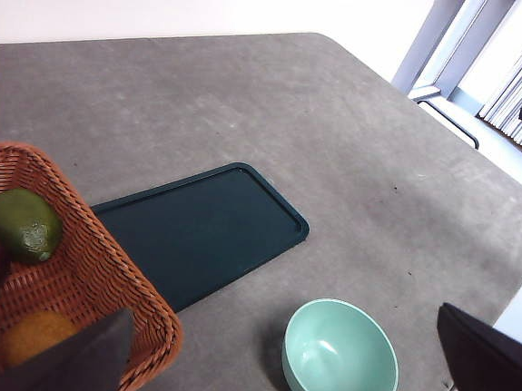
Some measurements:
Input: To blur out the green fruit @ (x=27, y=226) for privacy, which half of the image should I blur, left or right?
Output: left
Input: After exchanging the two side halves of this picture, would the left half contain the green fruit @ (x=27, y=226)?
Output: no
